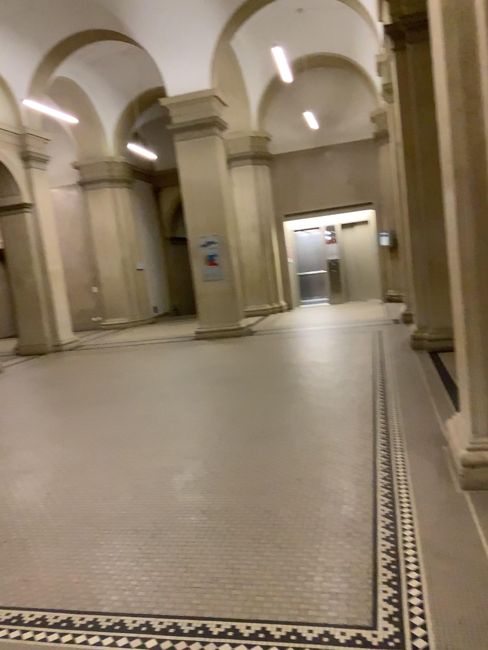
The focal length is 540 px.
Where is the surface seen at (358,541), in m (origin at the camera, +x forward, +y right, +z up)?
(2.68, 0.57, -1.11)

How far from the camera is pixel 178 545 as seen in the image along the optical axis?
9.29ft

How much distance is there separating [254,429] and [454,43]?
3.17 m

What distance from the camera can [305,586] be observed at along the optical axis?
7.77ft

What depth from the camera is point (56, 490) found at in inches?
147

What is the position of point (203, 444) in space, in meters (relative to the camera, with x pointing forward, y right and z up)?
(4.39, -0.32, -1.03)

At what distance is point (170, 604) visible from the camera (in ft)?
7.66

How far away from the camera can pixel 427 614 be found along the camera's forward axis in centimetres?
211

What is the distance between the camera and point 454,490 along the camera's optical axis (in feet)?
10.2

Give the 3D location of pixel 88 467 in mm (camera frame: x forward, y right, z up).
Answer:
(4117, -1173, -1139)

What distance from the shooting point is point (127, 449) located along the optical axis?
4.44 m

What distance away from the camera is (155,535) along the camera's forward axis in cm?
297

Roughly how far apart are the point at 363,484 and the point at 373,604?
1126 millimetres

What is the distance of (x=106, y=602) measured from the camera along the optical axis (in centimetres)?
241

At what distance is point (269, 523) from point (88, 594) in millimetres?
991
